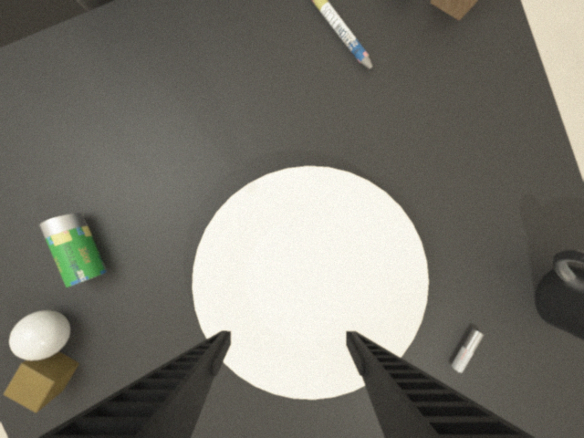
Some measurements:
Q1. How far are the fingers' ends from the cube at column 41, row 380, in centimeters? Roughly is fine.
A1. 26 cm from the fingertips.

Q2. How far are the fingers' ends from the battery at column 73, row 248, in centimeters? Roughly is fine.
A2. 22 cm from the fingertips.

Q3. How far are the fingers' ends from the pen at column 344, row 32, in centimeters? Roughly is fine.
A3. 27 cm from the fingertips.

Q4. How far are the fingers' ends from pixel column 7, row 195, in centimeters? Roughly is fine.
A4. 32 cm from the fingertips.

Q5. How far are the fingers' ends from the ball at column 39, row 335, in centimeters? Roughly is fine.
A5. 24 cm from the fingertips.

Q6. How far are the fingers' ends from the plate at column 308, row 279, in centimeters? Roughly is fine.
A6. 13 cm from the fingertips.

